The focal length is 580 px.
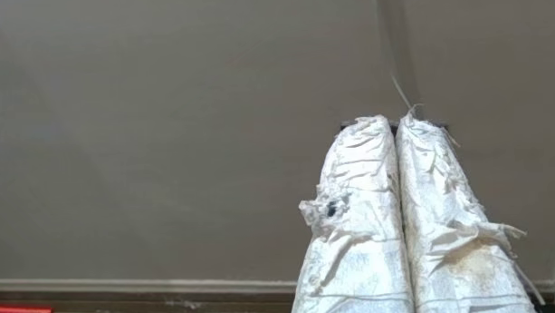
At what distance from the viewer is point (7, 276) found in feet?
3.951

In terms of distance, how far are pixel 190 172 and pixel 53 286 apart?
1.307ft

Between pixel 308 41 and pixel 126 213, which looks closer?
pixel 308 41

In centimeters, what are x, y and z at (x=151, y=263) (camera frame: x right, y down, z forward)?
(-23.9, 20.5, 114.6)

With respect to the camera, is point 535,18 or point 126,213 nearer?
point 535,18

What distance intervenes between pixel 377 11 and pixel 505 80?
23.3cm

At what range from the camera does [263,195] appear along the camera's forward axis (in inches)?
41.06

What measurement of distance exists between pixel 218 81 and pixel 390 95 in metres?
0.277

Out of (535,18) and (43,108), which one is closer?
(535,18)

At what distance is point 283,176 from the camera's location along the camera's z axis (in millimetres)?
1020

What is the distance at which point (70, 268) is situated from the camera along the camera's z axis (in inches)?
46.32

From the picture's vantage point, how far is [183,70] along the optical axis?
952 mm

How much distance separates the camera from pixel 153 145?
40.27 inches

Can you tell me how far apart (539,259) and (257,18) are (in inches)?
26.31

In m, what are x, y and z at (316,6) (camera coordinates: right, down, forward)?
(0.059, -0.224, 0.878)

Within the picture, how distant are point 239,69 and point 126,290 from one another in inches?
20.45

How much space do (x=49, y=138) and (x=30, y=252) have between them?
26.2cm

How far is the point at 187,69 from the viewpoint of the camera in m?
0.951

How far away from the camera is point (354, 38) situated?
0.892m

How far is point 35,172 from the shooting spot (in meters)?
1.079

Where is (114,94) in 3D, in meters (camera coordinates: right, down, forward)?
(-0.264, -0.100, 0.988)
